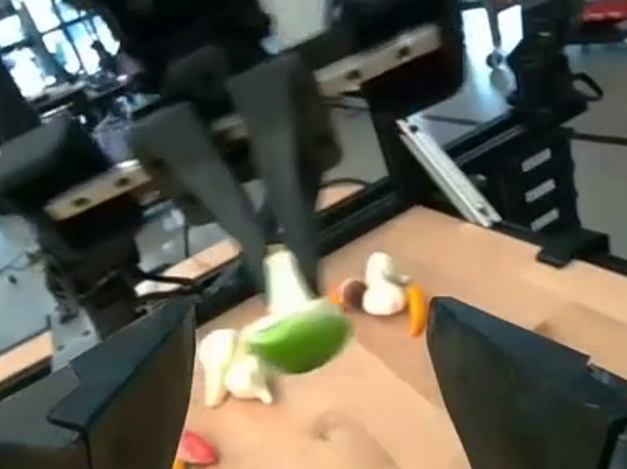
If the end effector should aim straight at the whitish bulb at (219, 344), what in-plane move is needed?
a. right by 5.3 cm; up by 18.3 cm b. left by 5.3 cm; up by 18.3 cm c. left by 5.3 cm; down by 18.3 cm d. right by 5.3 cm; down by 18.3 cm
c
Question for the scene: gripper goes 14 cm ahead in its facing direction — is the whitish bulb at (219, 344) still beyond it?
a. No b. Yes
b
